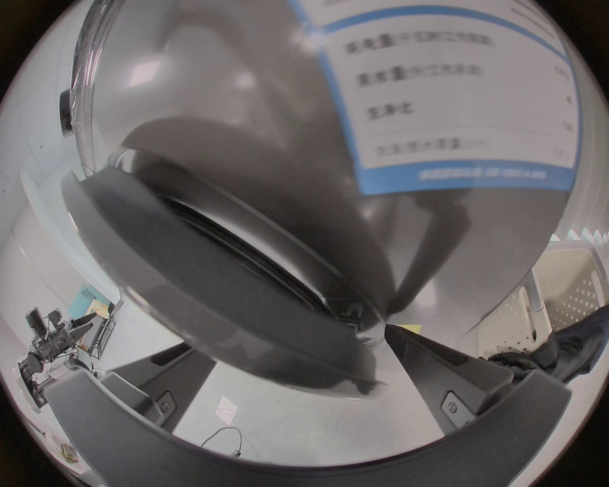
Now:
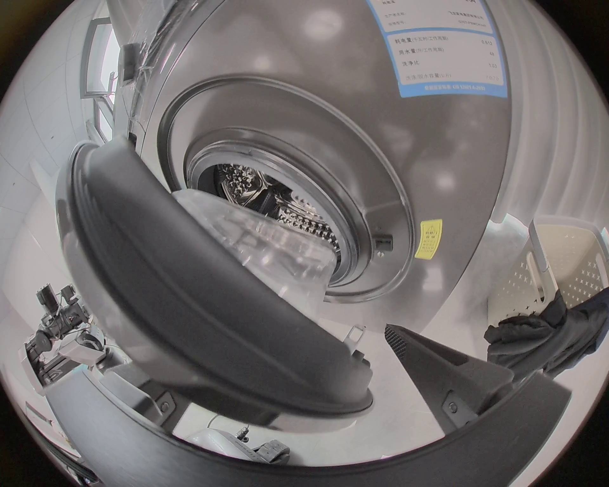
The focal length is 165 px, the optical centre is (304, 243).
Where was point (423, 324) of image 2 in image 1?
hidden
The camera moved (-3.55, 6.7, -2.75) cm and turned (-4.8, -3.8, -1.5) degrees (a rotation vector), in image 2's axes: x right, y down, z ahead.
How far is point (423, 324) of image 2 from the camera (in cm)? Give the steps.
Same point in image 1: hidden, so can't triangulate
Estimated depth ~ 27.2 cm
